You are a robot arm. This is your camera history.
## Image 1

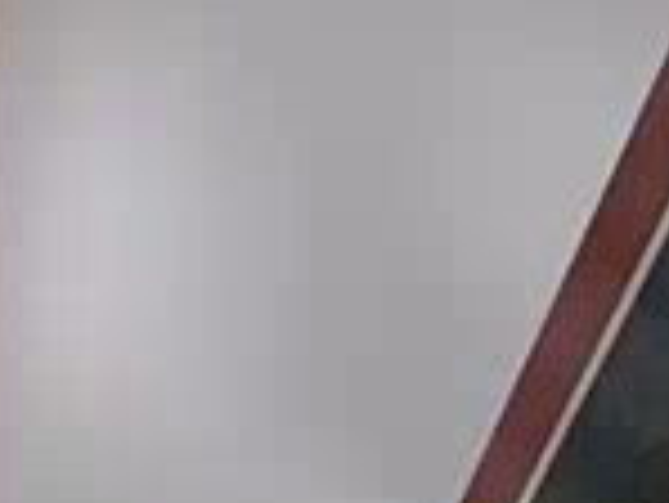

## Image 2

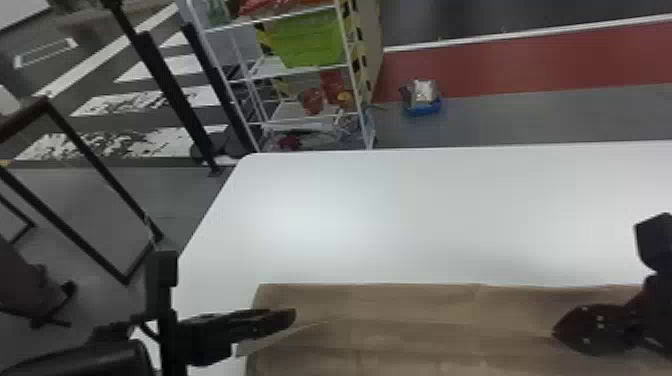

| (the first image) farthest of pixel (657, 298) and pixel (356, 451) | pixel (657, 298) |
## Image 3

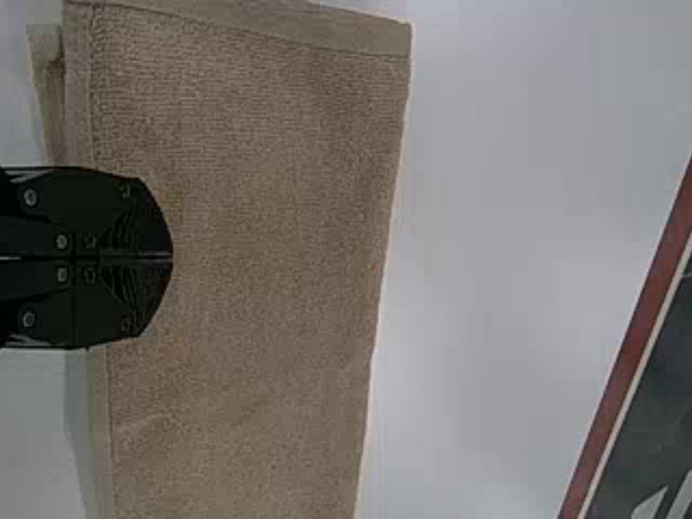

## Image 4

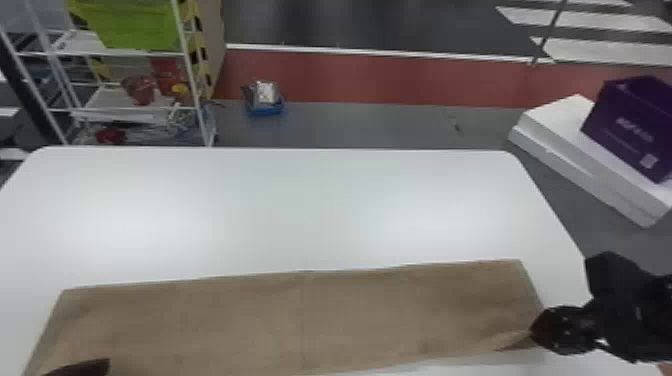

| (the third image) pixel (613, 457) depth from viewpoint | 312 cm |
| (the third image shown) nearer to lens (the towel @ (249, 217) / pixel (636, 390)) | the towel @ (249, 217) |
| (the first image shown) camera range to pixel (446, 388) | 59 cm |
